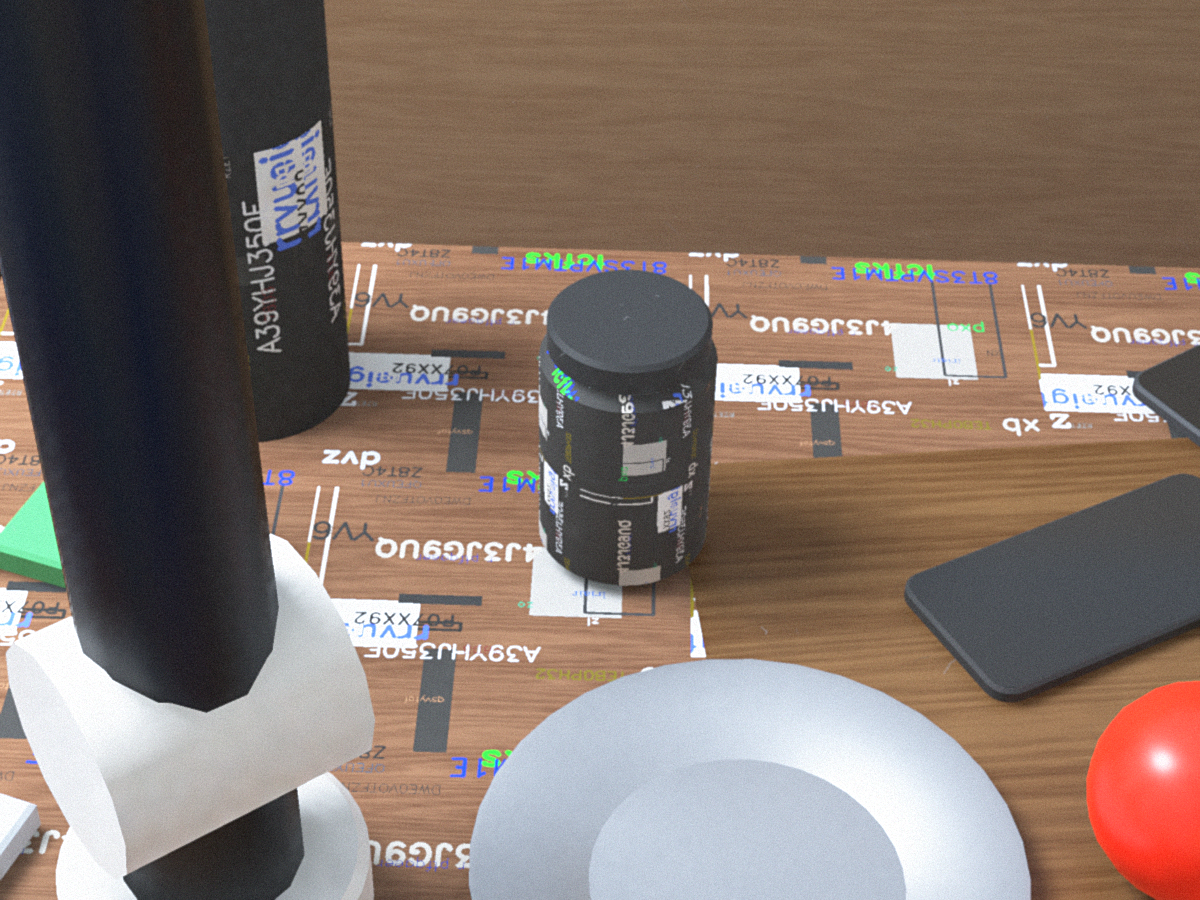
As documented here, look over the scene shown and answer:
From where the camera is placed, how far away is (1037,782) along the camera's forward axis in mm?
882

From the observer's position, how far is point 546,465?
3.070ft

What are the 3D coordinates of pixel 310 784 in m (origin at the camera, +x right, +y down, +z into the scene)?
(-0.106, 0.123, 0.830)

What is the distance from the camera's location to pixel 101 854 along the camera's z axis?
2.435ft

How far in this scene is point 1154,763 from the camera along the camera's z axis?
2.623 ft

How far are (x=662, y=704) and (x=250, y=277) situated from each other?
25.7 centimetres

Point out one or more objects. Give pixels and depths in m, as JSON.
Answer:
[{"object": "jar", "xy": [626, 426], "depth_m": 0.894}]

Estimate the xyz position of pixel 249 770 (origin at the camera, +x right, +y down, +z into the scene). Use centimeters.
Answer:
(-11.3, 10.3, 72.6)

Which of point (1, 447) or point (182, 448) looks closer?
point (182, 448)

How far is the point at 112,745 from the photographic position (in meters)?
0.699

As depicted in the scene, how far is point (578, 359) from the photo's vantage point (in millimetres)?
885

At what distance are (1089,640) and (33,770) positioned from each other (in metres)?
0.427

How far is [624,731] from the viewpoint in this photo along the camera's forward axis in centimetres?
88.3

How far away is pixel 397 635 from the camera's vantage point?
3.073 feet

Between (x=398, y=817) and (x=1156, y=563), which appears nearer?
(x=398, y=817)

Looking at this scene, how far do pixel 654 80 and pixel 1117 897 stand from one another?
2.223 ft

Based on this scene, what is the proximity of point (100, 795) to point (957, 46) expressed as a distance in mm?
818

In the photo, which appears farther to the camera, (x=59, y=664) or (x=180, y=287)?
(x=59, y=664)
